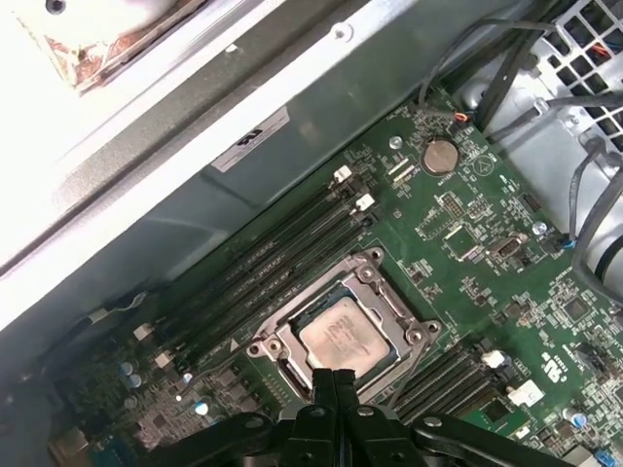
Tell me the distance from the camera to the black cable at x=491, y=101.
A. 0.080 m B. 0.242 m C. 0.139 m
B
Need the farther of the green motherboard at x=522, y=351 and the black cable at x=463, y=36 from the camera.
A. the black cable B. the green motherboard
B
